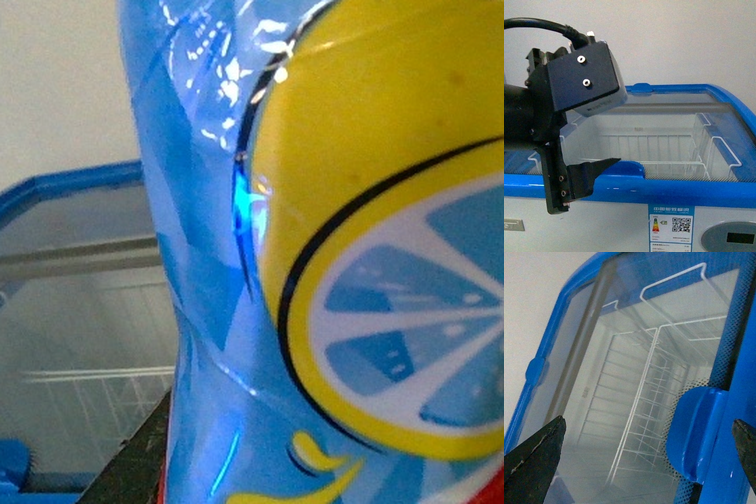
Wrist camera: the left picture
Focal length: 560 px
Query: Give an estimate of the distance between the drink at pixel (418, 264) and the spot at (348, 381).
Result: 15mm
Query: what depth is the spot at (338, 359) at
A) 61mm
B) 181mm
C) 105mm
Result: A
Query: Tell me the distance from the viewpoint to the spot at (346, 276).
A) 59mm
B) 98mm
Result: A
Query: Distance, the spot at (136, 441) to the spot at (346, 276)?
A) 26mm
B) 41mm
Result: B
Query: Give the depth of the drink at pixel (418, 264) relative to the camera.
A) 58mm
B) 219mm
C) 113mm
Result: A
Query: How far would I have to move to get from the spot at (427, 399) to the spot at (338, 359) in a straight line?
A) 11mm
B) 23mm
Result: A
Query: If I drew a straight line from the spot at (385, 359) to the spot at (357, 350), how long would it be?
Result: 3mm
